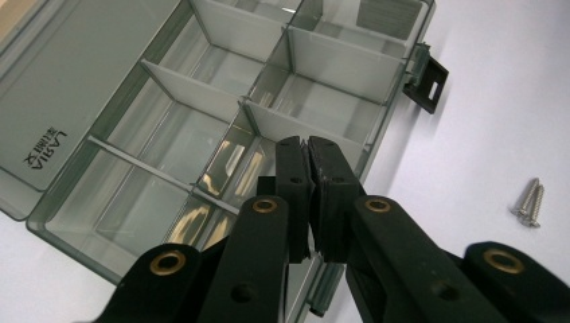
Looking at this photo, what's the depth of the surface at x=156, y=186?
(1) 1228 mm
(2) 641 mm
(3) 334 mm
(4) 174 mm
Answer: 4
Depth reading at the surface at x=118, y=141?
(1) 79 mm
(2) 185 mm
(3) 121 mm
(4) 52 mm
Answer: 2
The surface at x=293, y=155 further away than the surface at x=535, y=74?
(1) No
(2) Yes
Answer: 1
In this photo, does the surface at x=149, y=73 lie less than 400 mm from the point the shot was taken from?
(1) Yes
(2) No
Answer: 1
What's the camera depth reading for the surface at x=300, y=22?
(1) 94 mm
(2) 166 mm
Answer: 2
Tell me the distance from the camera to the surface at x=488, y=229.
(1) 86 mm
(2) 261 mm
(3) 49 mm
(4) 150 mm
Answer: 4
Estimate the distance that separates the surface at x=300, y=22 and the surface at x=535, y=74.
(1) 36 mm
(2) 146 mm
(3) 72 mm
Answer: 2
